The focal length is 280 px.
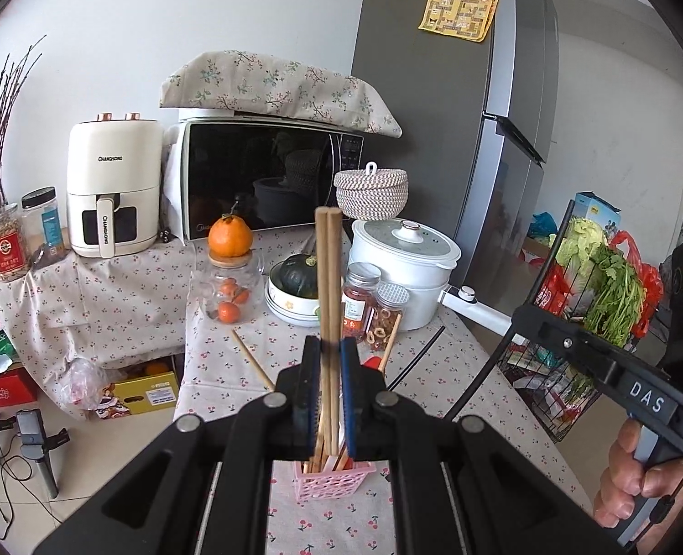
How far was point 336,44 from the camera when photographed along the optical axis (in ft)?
2.510

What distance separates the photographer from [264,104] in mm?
455

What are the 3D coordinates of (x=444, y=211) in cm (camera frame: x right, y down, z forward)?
(29.3, -18.6, 74.6)

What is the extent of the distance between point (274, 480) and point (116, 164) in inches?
23.26

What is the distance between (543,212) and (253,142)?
2.807 metres

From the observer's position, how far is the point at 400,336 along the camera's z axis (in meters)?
0.565

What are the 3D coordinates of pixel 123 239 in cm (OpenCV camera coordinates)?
(-44.9, -7.7, 44.8)

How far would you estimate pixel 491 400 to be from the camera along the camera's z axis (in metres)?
0.428

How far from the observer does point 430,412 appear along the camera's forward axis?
402mm

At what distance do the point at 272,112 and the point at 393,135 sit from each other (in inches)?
13.06

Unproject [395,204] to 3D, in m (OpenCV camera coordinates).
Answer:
(0.116, -0.156, 0.583)

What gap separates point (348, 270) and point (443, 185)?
45.2 centimetres

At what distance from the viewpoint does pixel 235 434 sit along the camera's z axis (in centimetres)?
5.9

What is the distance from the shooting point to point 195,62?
0.320 metres

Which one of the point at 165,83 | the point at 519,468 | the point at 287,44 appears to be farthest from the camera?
the point at 287,44

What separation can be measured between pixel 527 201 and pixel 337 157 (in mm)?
888

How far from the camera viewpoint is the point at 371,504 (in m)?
0.257

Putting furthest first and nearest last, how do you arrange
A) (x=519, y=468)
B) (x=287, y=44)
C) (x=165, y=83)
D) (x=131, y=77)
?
(x=287, y=44), (x=131, y=77), (x=165, y=83), (x=519, y=468)

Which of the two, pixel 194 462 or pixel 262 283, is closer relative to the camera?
pixel 194 462

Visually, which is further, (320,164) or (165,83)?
(320,164)

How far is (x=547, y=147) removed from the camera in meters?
0.944

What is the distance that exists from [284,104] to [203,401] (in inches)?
21.80
